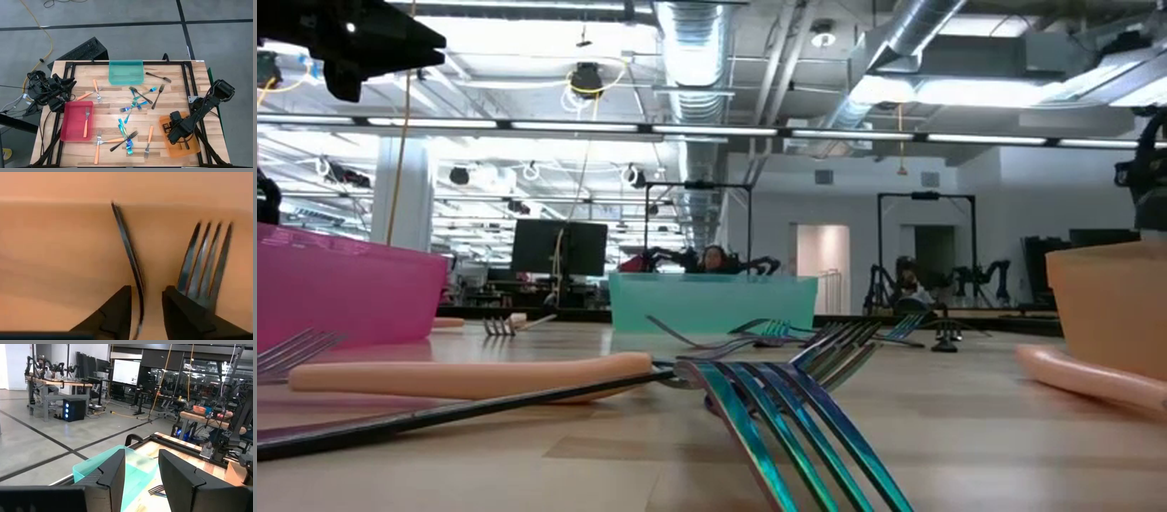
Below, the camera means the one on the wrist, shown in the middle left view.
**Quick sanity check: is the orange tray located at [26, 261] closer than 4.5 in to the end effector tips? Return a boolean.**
true

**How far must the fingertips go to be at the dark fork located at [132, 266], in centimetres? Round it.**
2 cm

